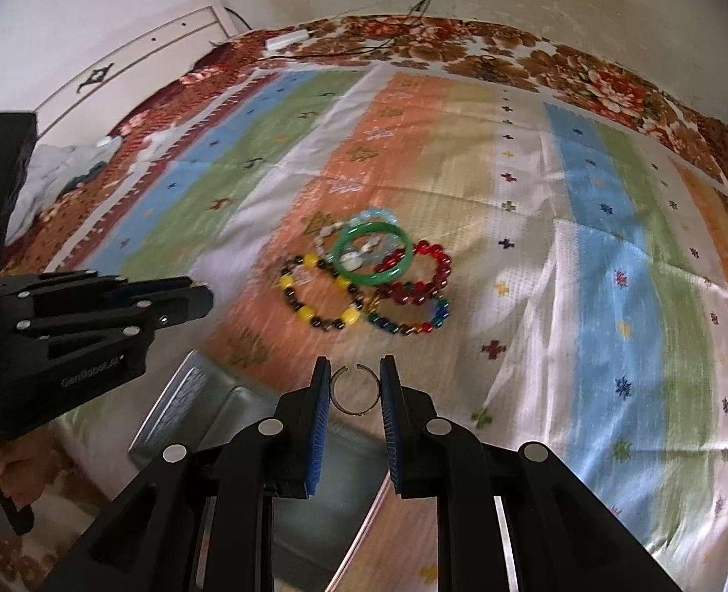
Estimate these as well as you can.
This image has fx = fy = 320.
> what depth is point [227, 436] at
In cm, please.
20.4 cm
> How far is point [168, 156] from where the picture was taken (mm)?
454 mm
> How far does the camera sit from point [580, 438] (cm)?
18.2 cm
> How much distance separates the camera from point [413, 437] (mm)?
74 mm
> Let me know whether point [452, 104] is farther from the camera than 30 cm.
yes
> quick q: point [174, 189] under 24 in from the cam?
yes
